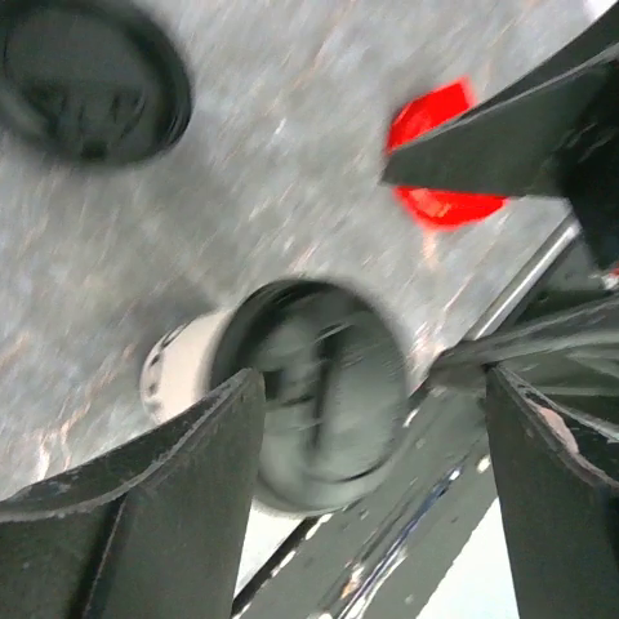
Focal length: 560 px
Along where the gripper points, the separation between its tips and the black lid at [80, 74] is seventeen centimetres.
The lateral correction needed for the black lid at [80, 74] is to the left.
